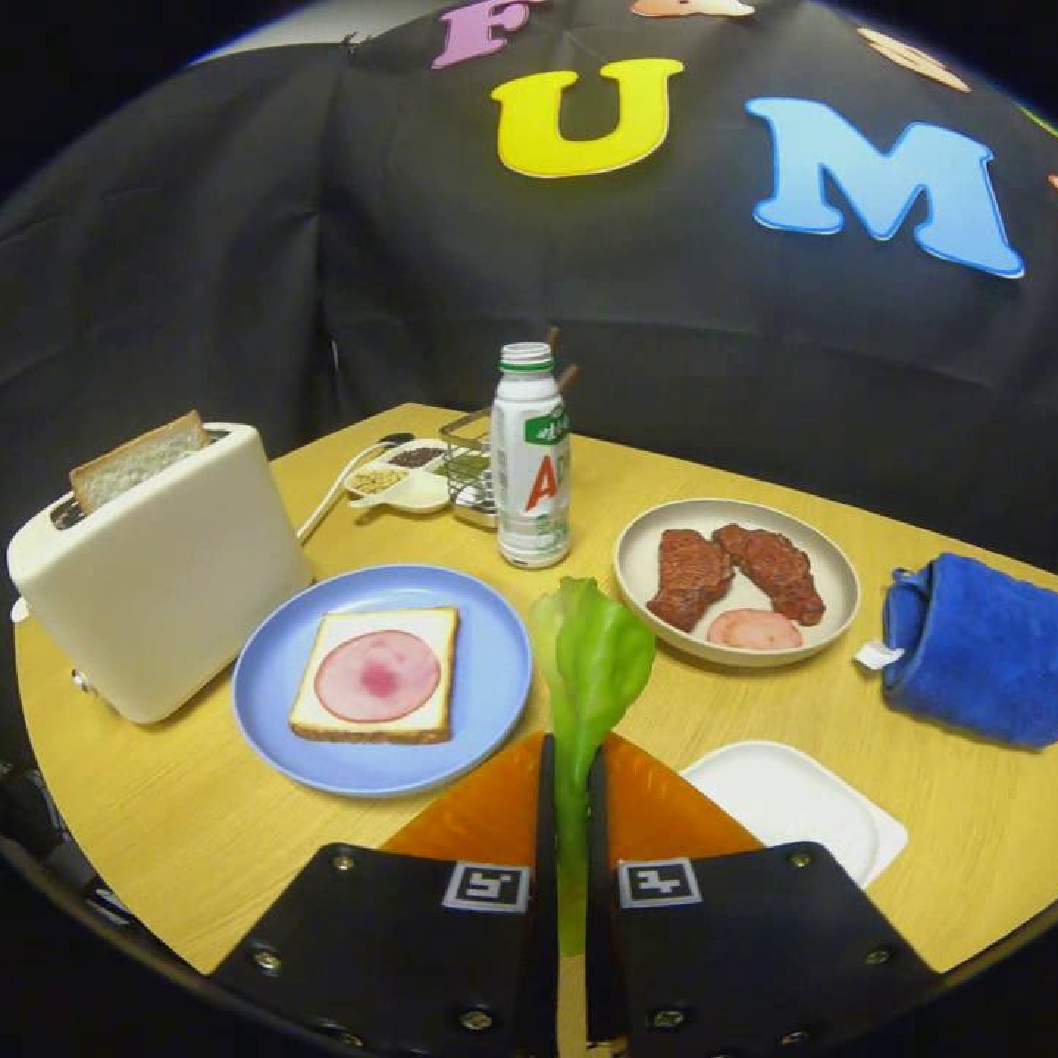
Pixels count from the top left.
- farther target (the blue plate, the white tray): the blue plate
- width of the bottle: 0.061 m
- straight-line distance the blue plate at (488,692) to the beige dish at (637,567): 0.181 m
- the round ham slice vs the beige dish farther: the beige dish
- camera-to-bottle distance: 0.352 m
